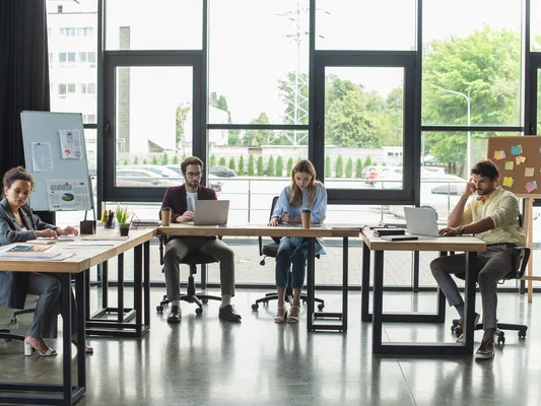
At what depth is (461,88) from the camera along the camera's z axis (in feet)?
21.5

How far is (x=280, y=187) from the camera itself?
6.68 metres

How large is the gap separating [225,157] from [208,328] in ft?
6.73

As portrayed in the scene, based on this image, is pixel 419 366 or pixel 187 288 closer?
pixel 419 366

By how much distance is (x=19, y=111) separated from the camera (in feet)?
20.9

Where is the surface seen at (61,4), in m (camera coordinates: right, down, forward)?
(-1.97, -1.87, 6.69)

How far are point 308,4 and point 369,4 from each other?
567mm

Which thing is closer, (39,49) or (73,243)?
(73,243)

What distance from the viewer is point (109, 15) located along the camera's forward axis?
6.68 m

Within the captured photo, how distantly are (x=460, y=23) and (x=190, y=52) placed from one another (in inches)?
97.7

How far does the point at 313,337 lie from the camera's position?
491cm

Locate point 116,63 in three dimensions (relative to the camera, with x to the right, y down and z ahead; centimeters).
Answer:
(-145, -131, 667)

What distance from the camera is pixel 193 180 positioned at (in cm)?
570

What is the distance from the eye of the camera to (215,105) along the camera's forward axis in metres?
6.66

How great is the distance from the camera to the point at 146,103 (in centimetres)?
671

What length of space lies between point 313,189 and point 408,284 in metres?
1.71

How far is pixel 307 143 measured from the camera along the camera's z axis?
261 inches

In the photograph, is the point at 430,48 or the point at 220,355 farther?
the point at 430,48

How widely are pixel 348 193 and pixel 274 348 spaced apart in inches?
92.7

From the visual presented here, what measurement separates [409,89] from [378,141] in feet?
1.81

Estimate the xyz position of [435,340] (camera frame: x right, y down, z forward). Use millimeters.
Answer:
(1134, 943, 4906)
